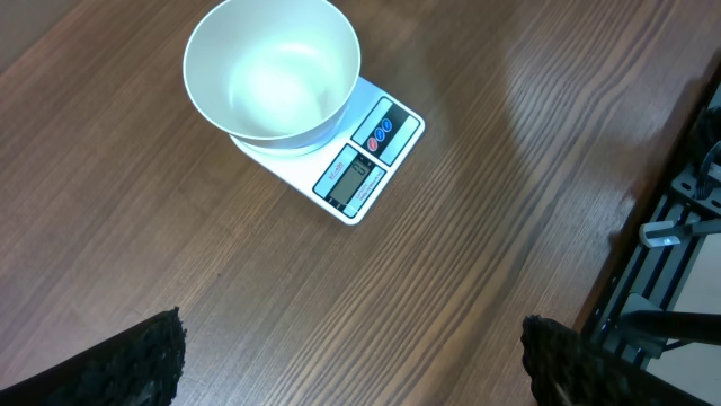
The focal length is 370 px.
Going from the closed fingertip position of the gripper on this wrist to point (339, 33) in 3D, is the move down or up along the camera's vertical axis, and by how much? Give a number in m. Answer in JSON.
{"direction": "up", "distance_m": 0.205}

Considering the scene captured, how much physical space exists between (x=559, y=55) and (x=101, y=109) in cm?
57.6

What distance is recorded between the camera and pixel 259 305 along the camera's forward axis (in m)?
0.385

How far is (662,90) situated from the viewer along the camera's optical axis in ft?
1.508

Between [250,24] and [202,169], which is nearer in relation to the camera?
[250,24]

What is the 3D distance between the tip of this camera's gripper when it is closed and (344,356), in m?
0.305

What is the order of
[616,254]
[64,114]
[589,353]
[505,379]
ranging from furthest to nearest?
1. [64,114]
2. [616,254]
3. [505,379]
4. [589,353]

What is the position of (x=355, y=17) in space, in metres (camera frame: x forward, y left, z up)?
(0.476, 0.008, 0.244)

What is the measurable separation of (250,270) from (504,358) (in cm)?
28.3

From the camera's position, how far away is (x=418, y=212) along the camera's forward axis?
0.413m

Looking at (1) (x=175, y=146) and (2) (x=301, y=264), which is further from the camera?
(1) (x=175, y=146)

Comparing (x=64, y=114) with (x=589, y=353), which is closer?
(x=589, y=353)

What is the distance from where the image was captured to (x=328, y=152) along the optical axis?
40.3 centimetres

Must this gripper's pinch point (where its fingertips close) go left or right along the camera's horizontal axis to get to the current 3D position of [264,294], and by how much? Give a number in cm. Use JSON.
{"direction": "left", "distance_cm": 10.2}

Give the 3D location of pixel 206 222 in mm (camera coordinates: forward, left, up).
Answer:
(405, 172, -21)

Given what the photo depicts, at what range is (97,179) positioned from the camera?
41.5cm

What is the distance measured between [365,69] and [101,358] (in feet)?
1.444

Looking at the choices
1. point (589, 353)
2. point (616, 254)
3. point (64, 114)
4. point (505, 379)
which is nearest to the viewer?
point (589, 353)

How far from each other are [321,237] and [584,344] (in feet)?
1.115

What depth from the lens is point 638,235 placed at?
405mm

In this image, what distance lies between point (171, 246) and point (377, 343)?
246mm

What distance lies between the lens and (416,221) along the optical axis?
1.347 feet

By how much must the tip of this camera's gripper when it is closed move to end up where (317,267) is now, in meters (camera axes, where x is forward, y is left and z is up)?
(0.300, 0.047, -0.035)

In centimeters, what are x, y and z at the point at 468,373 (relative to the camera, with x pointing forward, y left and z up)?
(37.4, -11.0, -17.4)

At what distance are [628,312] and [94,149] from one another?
2.030 ft

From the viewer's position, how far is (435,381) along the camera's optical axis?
371 mm

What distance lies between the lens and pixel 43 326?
0.376 m
